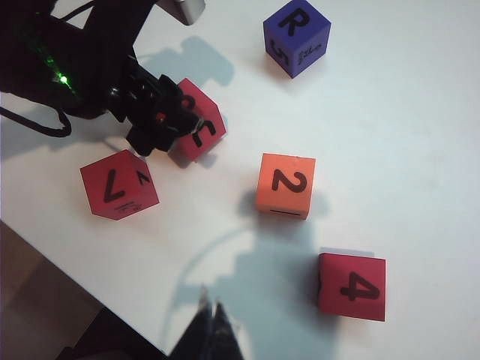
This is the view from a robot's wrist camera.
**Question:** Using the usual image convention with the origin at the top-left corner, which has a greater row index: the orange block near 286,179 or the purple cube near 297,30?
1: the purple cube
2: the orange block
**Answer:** 2: the orange block

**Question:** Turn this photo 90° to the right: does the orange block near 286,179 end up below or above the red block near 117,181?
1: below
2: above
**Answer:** 1: below

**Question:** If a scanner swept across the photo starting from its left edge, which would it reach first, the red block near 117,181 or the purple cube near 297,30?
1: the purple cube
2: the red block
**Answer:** 2: the red block

